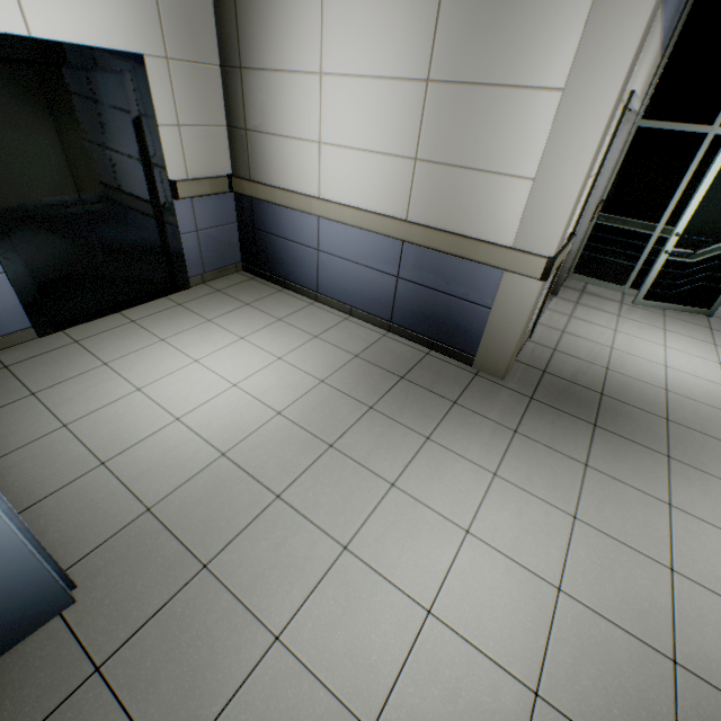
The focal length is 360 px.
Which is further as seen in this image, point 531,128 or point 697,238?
point 697,238

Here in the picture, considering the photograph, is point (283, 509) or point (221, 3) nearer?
point (283, 509)

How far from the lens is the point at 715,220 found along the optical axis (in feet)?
13.9

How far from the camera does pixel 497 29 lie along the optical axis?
7.40ft

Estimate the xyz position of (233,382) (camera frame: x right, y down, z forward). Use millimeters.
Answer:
(-1036, 180, 2947)

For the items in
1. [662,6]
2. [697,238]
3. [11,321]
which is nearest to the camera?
[662,6]

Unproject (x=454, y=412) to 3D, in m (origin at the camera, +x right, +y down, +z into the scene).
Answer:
(0.75, 0.42, 2.88)

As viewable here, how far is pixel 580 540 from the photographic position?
2.08 m

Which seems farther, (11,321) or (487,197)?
(11,321)

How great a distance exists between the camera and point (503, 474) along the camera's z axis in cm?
242

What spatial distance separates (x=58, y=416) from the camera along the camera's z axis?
8.21ft

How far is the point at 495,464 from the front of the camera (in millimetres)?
2482

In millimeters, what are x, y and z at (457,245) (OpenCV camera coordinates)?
(795, -942, 2941)

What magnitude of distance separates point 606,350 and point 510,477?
7.78 feet

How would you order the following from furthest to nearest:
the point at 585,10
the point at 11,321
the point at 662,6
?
the point at 11,321 → the point at 662,6 → the point at 585,10

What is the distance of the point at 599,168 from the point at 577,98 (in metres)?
1.05

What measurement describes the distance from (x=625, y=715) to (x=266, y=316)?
12.2 ft

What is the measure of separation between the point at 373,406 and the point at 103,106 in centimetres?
340

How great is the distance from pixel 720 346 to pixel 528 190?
3562 mm

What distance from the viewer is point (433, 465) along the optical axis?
2430 mm

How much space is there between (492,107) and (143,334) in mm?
3424

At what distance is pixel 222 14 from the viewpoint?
331cm

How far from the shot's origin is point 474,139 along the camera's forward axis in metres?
2.59
